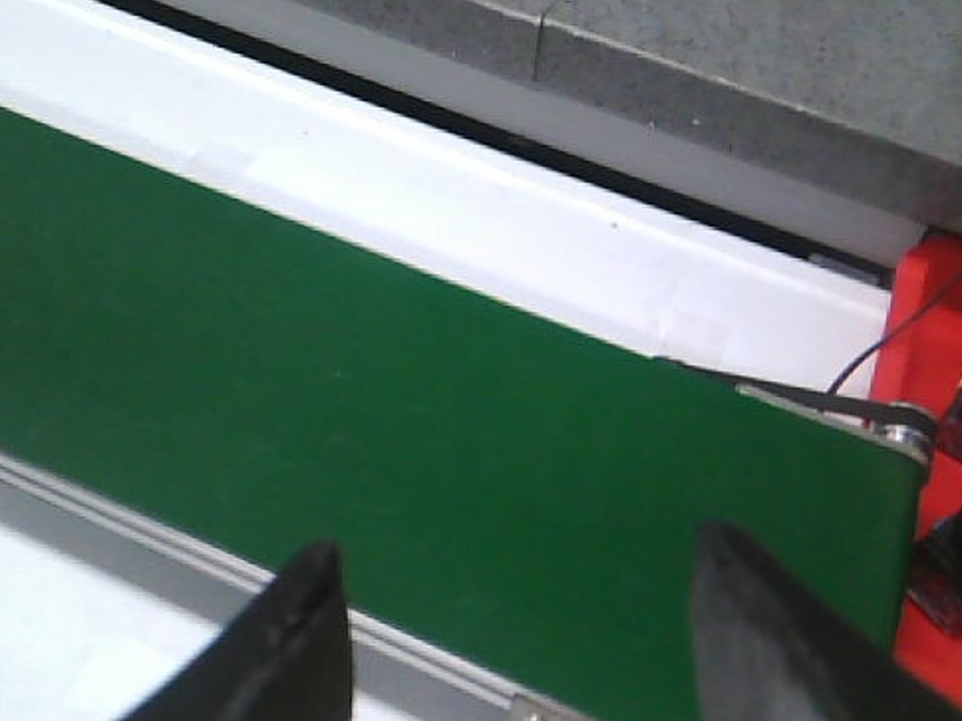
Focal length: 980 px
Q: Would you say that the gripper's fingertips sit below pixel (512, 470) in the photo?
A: Yes.
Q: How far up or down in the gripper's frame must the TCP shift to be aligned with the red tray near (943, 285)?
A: Down by 7.9 cm.
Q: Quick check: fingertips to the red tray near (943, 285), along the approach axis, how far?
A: About 38.5 cm.
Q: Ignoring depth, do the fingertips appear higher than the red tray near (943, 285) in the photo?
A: No.
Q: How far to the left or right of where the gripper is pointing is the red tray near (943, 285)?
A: Right by 21.6 cm.
